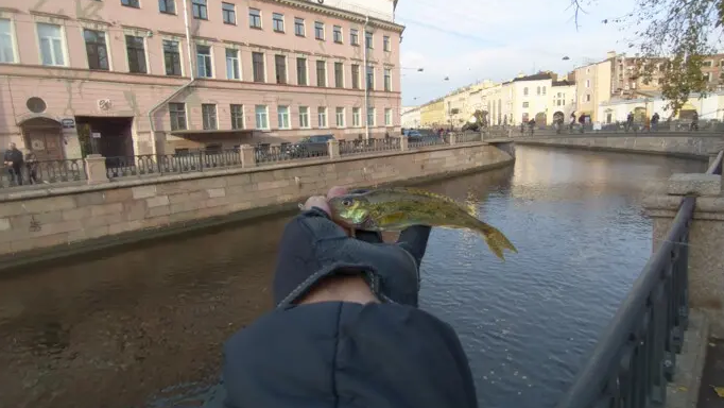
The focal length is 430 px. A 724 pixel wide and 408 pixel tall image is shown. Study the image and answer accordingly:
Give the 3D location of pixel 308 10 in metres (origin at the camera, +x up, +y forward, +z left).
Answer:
(14.97, 33.39, 4.13)

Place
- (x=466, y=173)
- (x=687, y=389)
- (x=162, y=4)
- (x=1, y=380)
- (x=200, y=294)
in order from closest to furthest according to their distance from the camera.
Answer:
1. (x=687, y=389)
2. (x=1, y=380)
3. (x=200, y=294)
4. (x=162, y=4)
5. (x=466, y=173)

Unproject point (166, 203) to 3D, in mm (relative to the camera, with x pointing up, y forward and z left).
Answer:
(27, 17247, 7716)

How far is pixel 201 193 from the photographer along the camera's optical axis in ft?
59.8

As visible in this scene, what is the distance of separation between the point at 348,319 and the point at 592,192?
24.6m

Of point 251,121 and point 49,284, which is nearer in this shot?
point 49,284

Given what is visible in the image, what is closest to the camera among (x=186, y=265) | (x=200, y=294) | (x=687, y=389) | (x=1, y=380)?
(x=687, y=389)

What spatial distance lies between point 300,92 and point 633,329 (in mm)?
33096

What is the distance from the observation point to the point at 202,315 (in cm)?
1001

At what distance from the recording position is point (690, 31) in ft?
30.2

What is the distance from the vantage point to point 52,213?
14529 millimetres

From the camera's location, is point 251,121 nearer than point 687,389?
No

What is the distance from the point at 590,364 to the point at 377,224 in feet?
3.53

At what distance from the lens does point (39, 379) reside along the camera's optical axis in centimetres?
778

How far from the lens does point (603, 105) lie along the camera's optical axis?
6207cm

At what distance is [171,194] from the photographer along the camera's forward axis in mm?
17413

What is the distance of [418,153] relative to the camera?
2912 cm

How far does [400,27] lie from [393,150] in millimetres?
19498

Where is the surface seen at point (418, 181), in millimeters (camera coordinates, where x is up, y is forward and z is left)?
(1533, 28906, -3801)

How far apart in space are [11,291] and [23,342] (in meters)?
3.76

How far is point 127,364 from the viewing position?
8.13 metres

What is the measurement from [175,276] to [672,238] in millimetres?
12350

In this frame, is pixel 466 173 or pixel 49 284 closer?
pixel 49 284
